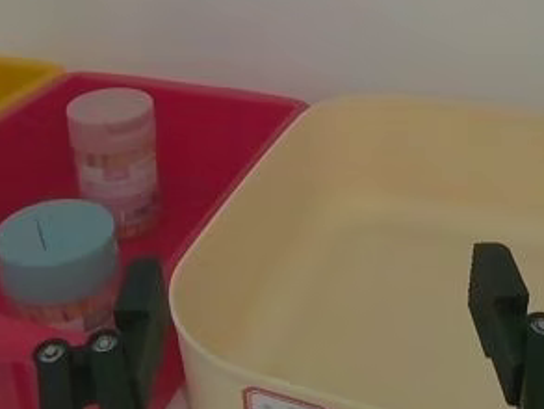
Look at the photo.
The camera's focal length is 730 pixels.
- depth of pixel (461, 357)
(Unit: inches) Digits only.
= 14
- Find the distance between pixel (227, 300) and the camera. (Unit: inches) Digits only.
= 14
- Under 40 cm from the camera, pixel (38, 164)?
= no
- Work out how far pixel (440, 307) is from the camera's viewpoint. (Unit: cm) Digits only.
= 39
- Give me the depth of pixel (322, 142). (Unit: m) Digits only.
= 0.44
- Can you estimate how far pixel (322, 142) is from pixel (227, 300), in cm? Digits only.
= 13
